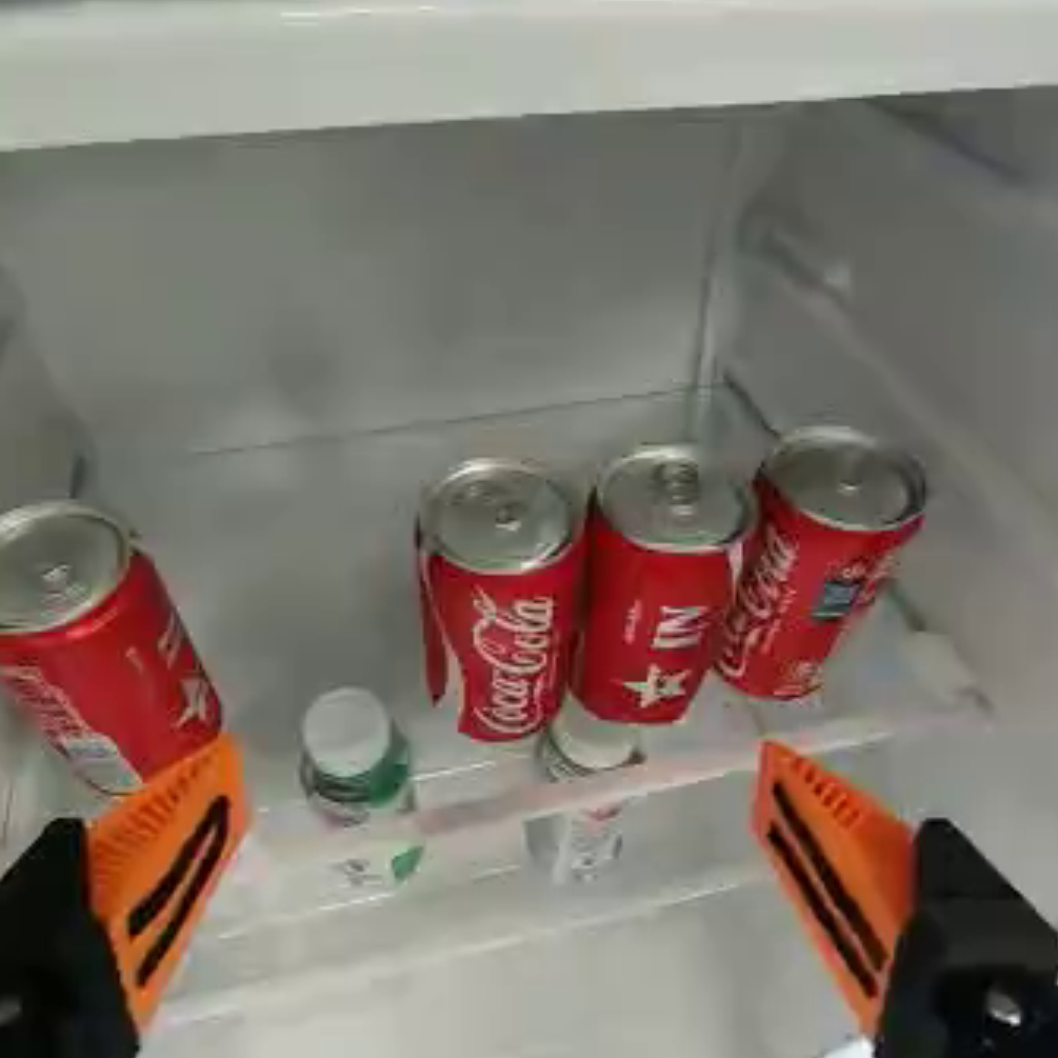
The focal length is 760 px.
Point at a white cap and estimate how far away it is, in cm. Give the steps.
Pixel: (348, 731)
Opposite edges: (304, 732), (393, 732)
Size in the image = 393 − 304 = 89 px
Real size ≈ 4.0 cm
Depth = focal length × real size ÷ size in the image = 760 × 4.0 ÷ 89 = 34.2 cm
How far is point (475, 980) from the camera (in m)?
0.59
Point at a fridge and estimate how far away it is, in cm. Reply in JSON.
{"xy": [200, 184], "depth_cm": 34.5}
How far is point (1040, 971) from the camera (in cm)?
11.1
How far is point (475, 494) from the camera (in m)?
0.25
